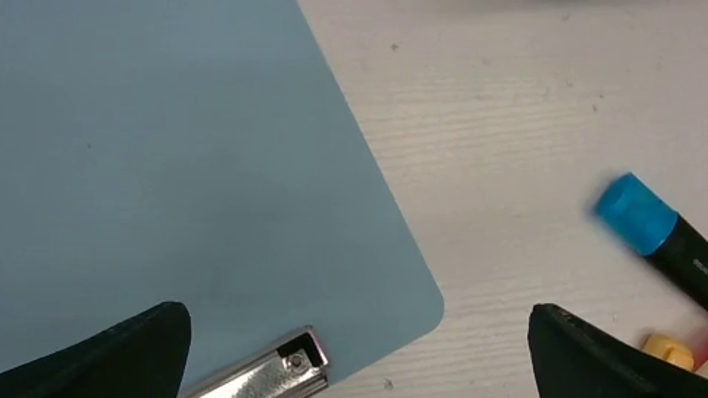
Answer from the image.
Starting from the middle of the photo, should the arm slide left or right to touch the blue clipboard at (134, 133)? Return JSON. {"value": "left"}
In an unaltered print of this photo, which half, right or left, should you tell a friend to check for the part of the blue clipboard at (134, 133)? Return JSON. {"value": "left"}
